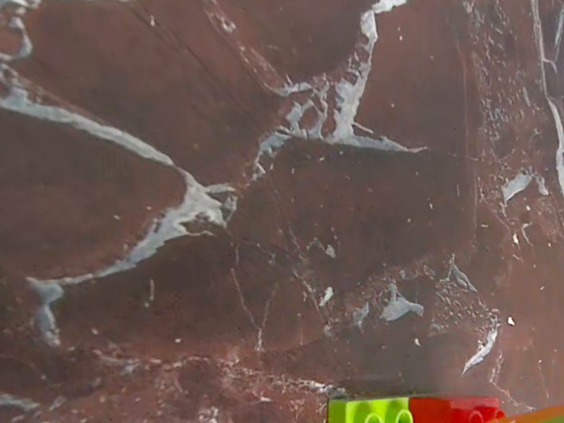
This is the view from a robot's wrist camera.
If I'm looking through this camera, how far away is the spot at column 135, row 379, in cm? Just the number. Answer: 15.3
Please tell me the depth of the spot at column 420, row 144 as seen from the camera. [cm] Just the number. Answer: 24.5
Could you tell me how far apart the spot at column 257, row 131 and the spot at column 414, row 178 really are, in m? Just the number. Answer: 0.081
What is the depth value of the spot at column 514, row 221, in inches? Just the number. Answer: 11.3
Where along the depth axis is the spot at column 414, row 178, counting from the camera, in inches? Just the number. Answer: 9.5
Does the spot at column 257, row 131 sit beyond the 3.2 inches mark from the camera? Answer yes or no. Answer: yes
